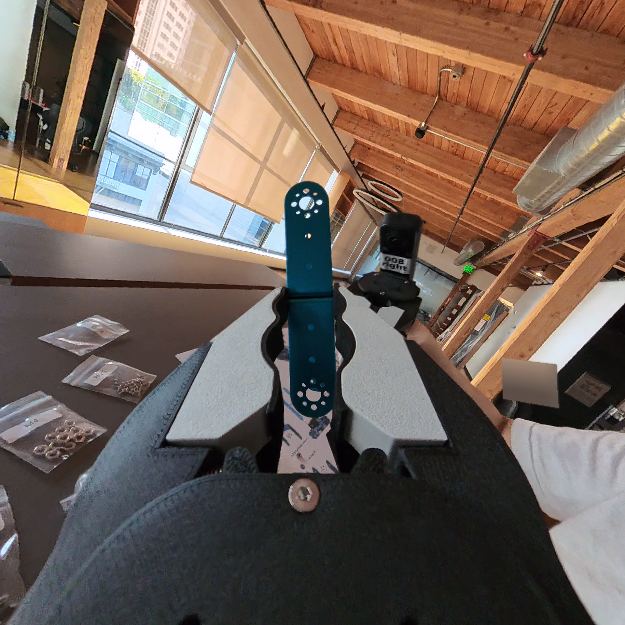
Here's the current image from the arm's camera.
Tell me the distance from the camera to the blue metal bracket seen at 307,250.
Answer: 0.14m.
what is distance between the blue metal bracket seen at 307,250 and point 214,177
Answer: 4.33m.
How far away from the viewer does point 134,39 sit?
Answer: 2.35m.
Which one's nearer, point 236,45 or point 181,20?
Answer: Point 181,20.
